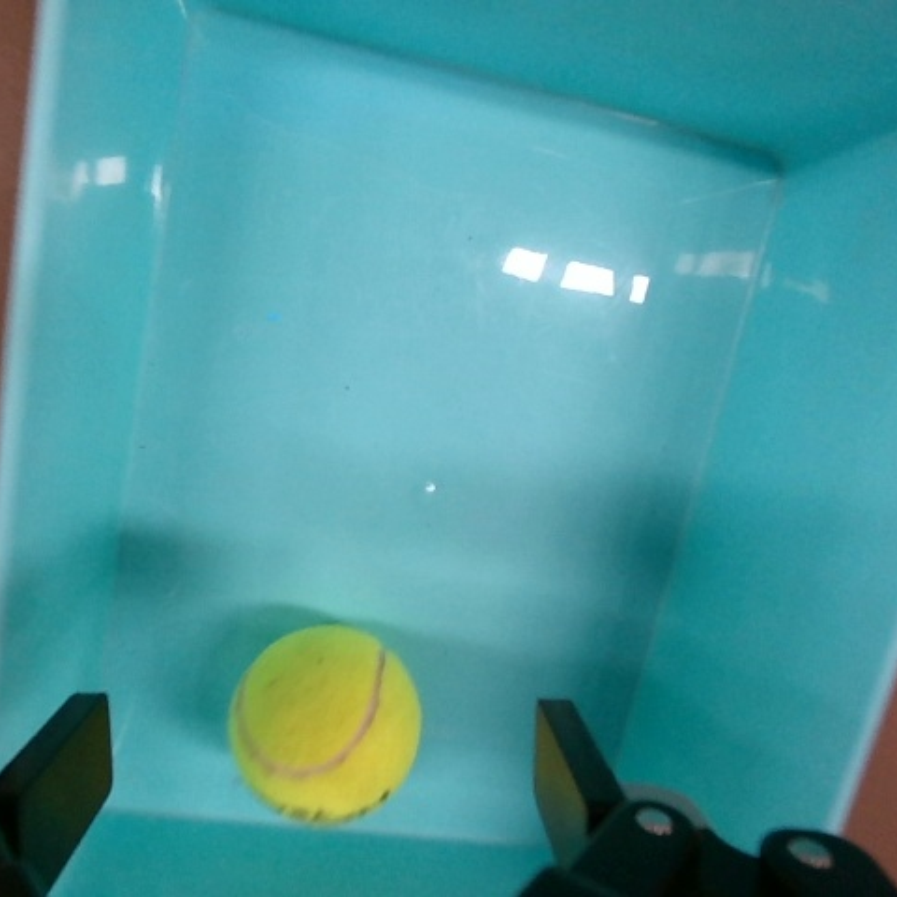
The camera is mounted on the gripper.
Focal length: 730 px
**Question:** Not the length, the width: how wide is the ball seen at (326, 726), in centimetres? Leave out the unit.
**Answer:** 6.1

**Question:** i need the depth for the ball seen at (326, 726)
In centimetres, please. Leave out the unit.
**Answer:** 22.1

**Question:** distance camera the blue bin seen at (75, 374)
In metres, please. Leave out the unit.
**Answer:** 0.189

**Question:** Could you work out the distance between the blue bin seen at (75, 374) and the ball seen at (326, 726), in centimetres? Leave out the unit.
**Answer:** 12.6

